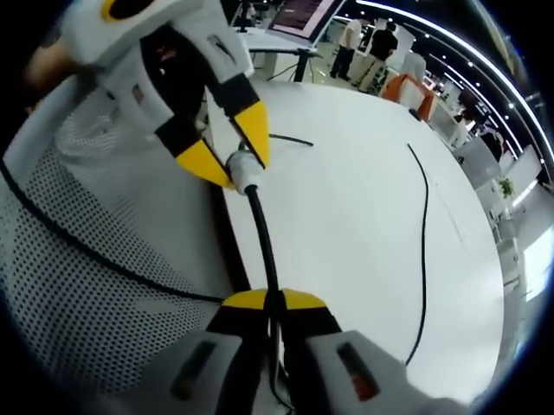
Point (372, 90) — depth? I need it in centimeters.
293 centimeters
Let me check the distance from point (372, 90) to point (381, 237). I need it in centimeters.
419 centimeters
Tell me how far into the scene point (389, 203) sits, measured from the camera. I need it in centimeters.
31 centimeters
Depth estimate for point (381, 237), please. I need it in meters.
0.27 meters
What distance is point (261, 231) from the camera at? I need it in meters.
0.11 meters
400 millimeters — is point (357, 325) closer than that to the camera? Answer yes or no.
Yes
